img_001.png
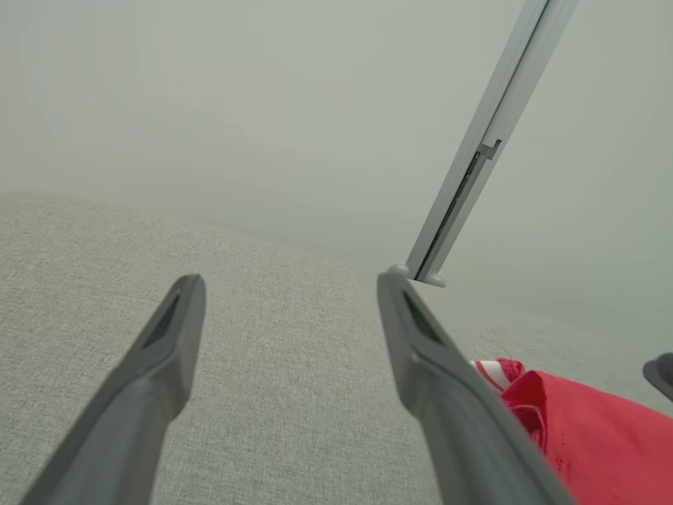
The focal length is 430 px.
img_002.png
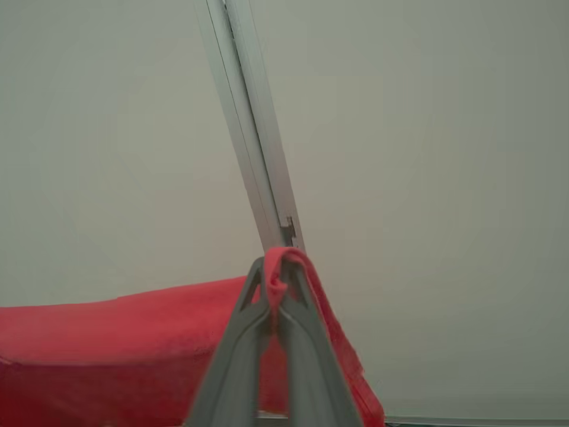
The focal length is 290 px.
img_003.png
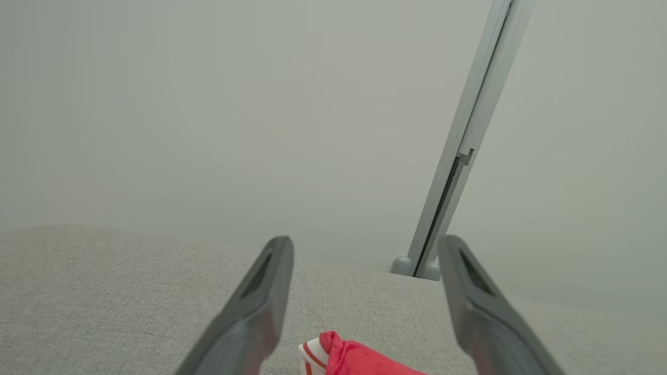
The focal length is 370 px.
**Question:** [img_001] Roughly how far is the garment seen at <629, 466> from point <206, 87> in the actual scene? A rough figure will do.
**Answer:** Just about 68 centimeters.

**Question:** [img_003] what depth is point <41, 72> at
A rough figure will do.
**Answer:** Looks like 67 centimeters.

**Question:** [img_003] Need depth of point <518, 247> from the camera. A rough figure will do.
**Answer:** About 76 centimeters.

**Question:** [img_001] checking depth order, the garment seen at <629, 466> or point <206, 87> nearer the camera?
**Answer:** The garment seen at <629, 466>, by the look of it.

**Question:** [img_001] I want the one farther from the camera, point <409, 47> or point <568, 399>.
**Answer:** Point <409, 47> is deeper.

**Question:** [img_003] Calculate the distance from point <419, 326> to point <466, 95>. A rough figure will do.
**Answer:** My estimate is 48 centimeters.

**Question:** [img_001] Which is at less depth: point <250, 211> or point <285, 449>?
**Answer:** The closer one is point <285, 449>.

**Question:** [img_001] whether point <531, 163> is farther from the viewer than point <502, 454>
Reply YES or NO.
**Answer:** YES.

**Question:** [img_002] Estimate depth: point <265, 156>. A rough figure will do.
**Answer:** Roughly 43 centimeters from the viewpoint.

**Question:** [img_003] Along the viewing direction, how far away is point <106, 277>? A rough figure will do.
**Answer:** 34 centimeters or so.

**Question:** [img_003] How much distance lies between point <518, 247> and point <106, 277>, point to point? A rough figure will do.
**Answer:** About 75 centimeters apart.

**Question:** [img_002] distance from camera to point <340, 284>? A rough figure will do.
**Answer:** That's 45 centimeters.

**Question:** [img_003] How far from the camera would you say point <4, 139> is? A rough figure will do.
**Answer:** I'd say 70 centimeters.

